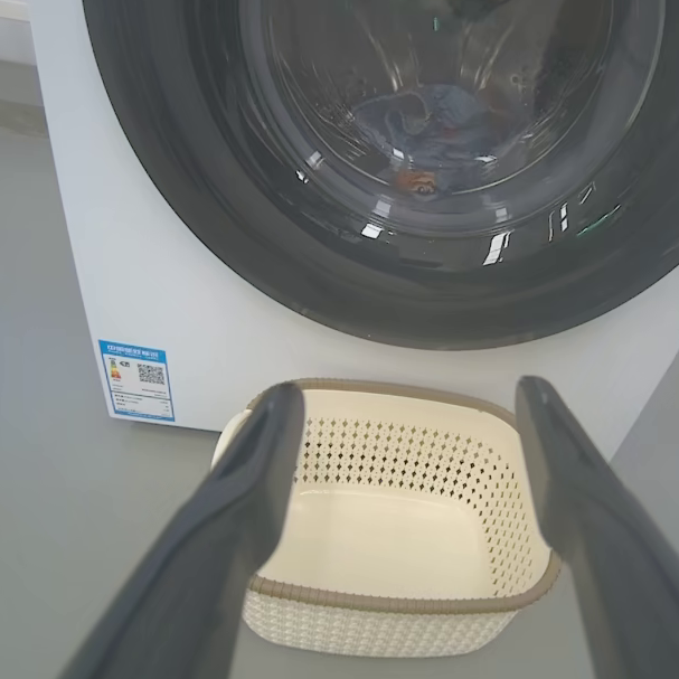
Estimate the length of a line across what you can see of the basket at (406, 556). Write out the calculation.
Physical size ≈ 23.0 cm
Opposite edges: (390, 657), (433, 392)
Size in pixels = √((433 - 390)² + (657 - 392)²) = 268 px
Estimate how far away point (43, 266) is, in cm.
77.9
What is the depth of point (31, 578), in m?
0.456
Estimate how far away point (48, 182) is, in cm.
95.4
